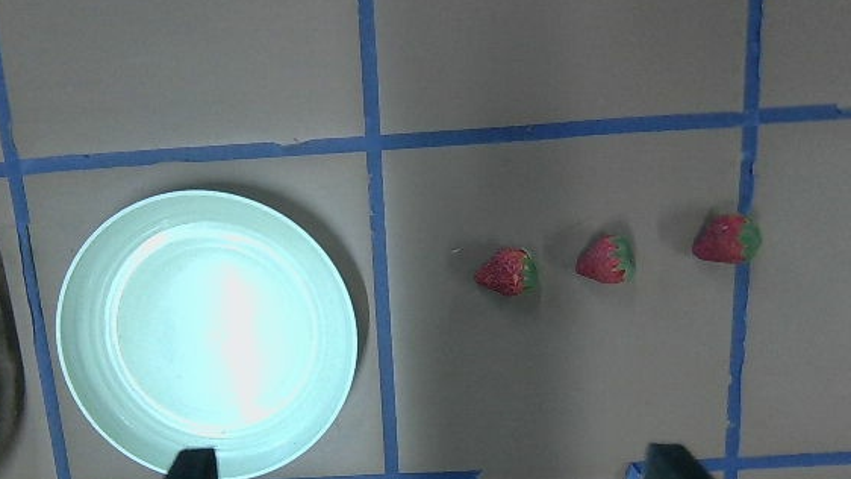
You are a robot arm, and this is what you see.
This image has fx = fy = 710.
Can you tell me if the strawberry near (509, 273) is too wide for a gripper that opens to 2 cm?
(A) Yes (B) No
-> A
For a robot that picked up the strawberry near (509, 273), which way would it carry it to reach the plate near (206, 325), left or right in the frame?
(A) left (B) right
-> A
